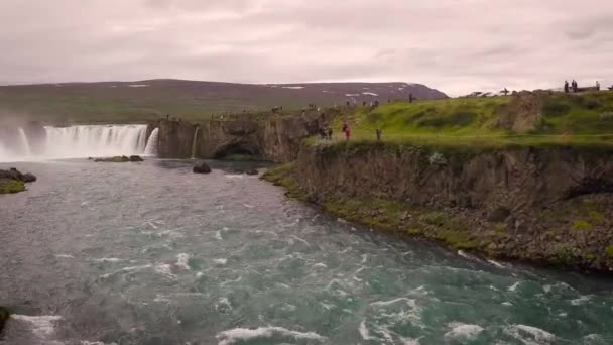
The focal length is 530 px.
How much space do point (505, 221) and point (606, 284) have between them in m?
9.31

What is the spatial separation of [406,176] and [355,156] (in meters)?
7.35

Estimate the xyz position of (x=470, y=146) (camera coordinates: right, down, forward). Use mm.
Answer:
(14078, -2209, 45781)

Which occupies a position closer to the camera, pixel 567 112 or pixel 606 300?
pixel 606 300

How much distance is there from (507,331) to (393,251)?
1399cm

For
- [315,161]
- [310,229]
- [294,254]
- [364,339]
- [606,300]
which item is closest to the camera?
[364,339]

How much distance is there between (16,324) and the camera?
27.1 m

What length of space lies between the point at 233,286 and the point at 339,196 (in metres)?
24.8

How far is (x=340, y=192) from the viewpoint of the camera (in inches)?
2207

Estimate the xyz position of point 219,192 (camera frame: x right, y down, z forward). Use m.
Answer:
(-11.06, 2.49, 67.56)

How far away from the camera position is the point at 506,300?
30297 millimetres

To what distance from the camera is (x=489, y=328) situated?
87.5ft

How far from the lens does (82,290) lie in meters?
32.2

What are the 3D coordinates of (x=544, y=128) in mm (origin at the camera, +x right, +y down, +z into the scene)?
(21859, -4021, 48844)

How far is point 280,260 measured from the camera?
37.9 m

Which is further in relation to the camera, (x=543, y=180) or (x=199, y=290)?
(x=543, y=180)

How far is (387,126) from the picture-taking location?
226 ft

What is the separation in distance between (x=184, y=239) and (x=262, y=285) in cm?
1326

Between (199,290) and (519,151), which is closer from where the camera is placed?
(199,290)

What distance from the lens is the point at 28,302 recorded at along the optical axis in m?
30.2

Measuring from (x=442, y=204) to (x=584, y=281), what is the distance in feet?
47.2

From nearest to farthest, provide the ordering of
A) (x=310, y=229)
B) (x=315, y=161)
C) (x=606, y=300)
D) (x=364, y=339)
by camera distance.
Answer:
(x=364, y=339), (x=606, y=300), (x=310, y=229), (x=315, y=161)

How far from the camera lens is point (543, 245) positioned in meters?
36.8
